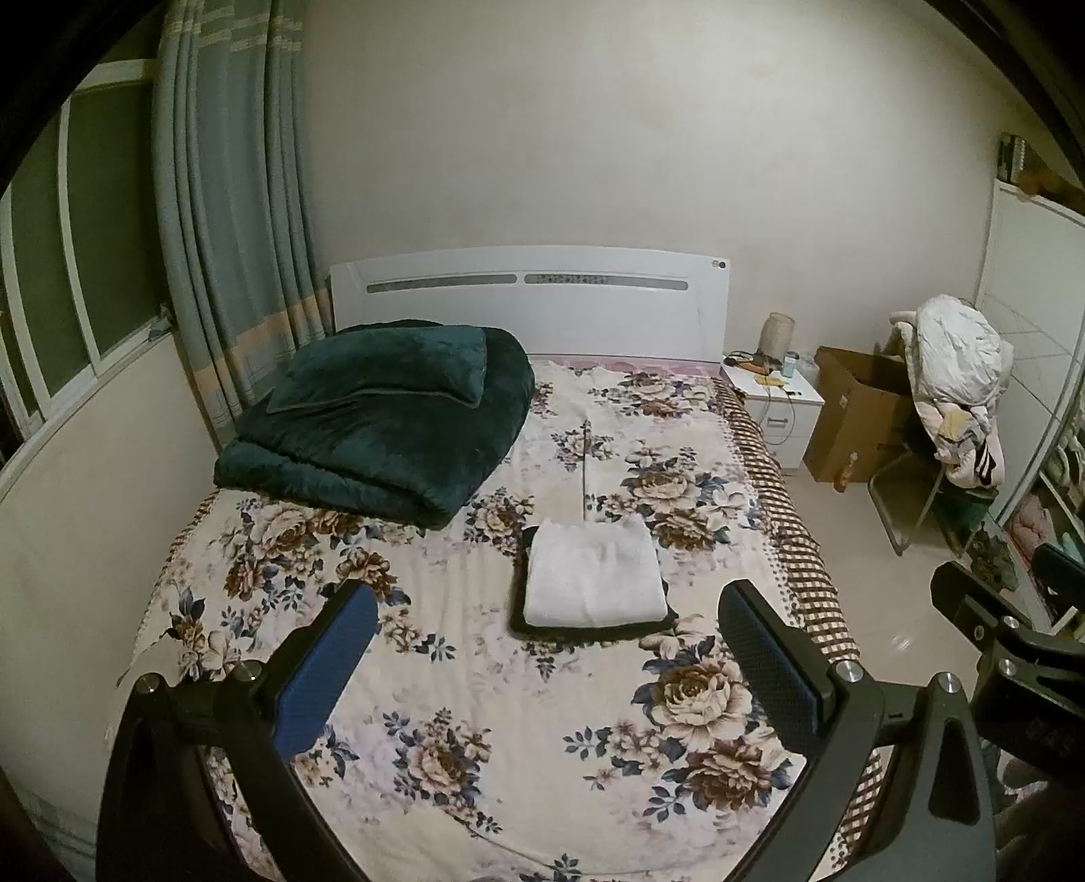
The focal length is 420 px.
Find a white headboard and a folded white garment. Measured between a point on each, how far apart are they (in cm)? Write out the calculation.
White headboard: pixel (529, 299), depth ~ 169.0 cm
Folded white garment: pixel (594, 574), depth ~ 72.9 cm
Offset in the image plane ~ 90.1 cm
Depth offset = 169.0 - 72.9 = 96.1 cm
Total distance = sqrt(offset in the image plane**2 + depth offset**2) = sqrt(90.1**2 + 96.1**2) = 131.7 cm
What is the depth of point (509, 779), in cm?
50.4
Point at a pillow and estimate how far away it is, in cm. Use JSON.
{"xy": [390, 366], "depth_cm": 111.1}
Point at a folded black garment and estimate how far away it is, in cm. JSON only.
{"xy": [590, 628], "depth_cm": 72.0}
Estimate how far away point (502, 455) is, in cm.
114.1
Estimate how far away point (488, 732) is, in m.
0.57
